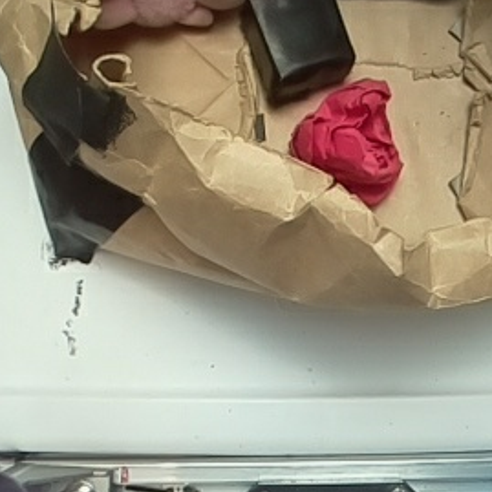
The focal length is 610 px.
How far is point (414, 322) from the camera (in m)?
0.287
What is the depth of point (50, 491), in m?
0.280
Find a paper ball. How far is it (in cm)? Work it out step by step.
Pixel: (352, 136)
Edge pixels: (318, 106), (402, 162)
Size in pixels = √((402 - 318)² + (162 - 106)²) = 101 px
Actual size ≈ 4.6 cm
Distance from the camera = focal length × actual size / size in pixels = 610 × 4.6 / 101 = 27.8 cm
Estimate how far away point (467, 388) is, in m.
0.285
